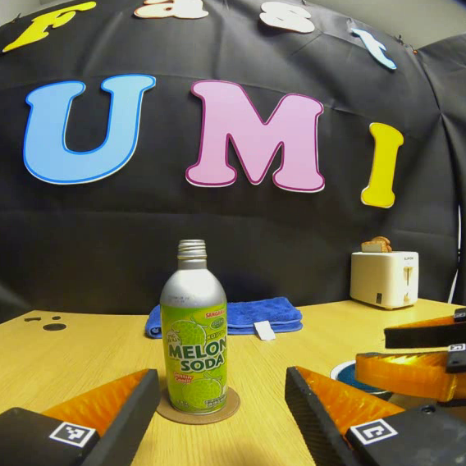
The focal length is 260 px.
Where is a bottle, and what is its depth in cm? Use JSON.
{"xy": [193, 301], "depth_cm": 21.4}
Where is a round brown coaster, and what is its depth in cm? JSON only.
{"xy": [185, 418], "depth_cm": 21.8}
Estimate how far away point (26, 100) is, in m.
0.42
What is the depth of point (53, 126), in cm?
45.5
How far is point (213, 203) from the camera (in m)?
0.58
